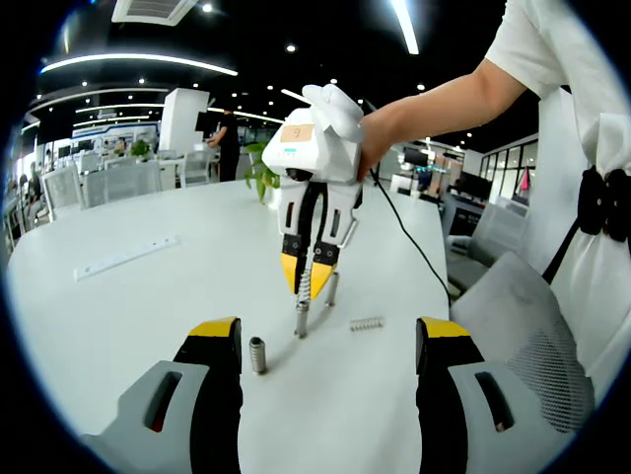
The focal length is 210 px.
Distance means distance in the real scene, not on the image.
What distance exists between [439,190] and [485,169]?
6.518ft

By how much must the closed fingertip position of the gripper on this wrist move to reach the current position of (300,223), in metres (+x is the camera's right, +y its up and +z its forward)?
(-0.029, 0.068, 0.100)

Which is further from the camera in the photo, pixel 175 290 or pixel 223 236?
pixel 223 236

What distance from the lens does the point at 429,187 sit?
4614mm

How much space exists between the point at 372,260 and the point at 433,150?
6100 mm

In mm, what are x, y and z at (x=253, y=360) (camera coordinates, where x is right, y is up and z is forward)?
(-72, -130, 175)

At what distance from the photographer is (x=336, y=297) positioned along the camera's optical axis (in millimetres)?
343

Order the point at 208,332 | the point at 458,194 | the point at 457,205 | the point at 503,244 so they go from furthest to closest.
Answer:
the point at 458,194 > the point at 457,205 > the point at 503,244 > the point at 208,332

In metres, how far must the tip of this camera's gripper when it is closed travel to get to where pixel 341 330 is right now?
0.176

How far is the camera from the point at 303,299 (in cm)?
23.0

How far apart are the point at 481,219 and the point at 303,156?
1812mm

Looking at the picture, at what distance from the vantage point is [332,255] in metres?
0.202

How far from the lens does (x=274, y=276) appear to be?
0.367m

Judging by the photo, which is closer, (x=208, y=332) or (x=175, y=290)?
(x=208, y=332)

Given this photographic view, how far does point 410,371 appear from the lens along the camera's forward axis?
208 millimetres

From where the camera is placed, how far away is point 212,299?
0.909ft

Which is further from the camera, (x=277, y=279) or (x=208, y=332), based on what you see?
(x=277, y=279)

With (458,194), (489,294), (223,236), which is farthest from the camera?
(458,194)

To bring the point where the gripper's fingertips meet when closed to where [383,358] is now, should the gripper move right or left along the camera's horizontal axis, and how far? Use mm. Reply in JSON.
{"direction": "right", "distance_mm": 72}

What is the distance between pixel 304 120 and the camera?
135 millimetres

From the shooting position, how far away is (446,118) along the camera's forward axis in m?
0.194

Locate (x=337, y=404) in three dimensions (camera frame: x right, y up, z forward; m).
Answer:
(0.013, -0.178, 0.164)

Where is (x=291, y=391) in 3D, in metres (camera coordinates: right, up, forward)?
(-0.035, -0.166, 0.172)

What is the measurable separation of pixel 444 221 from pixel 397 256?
274.0 centimetres

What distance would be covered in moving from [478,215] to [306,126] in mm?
2957

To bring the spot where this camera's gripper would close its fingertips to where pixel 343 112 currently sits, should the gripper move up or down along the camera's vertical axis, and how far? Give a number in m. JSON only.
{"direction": "up", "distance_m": 0.139}

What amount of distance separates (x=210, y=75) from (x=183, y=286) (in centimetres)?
543.7
